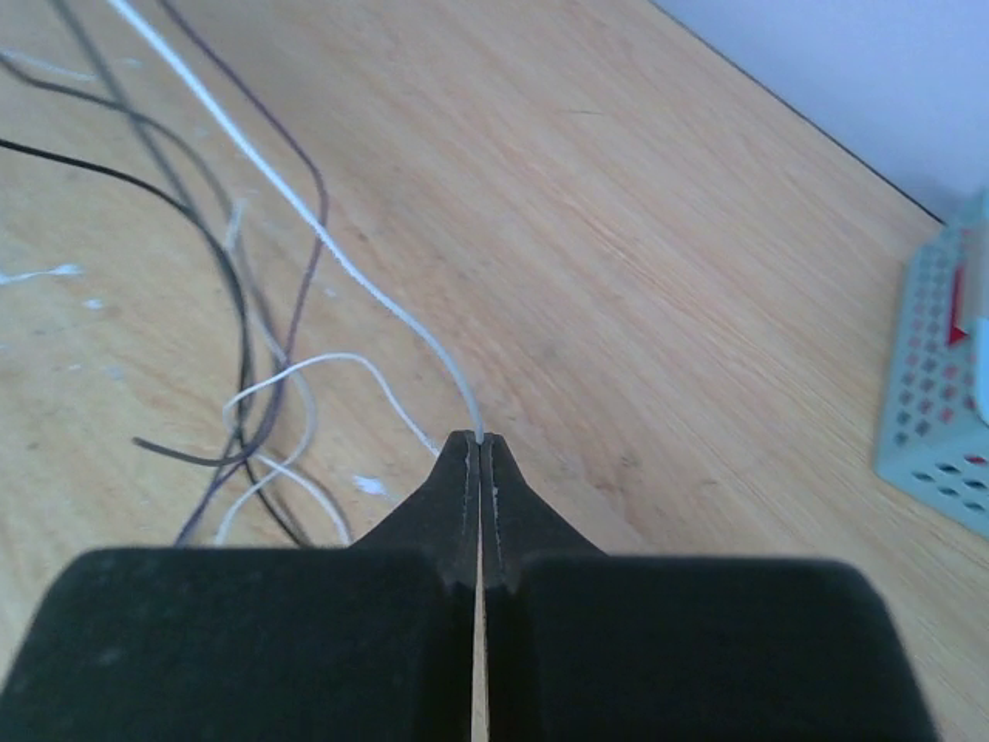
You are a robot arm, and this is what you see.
Would you say the light blue basket located at (x=932, y=452) is left or right of the gripper?
[A] right
[B] left
A
Teleop check — nudging the hand 12 cm forward, would it still be short of the light blue basket located at (x=932, y=452)?
[A] No
[B] Yes
A
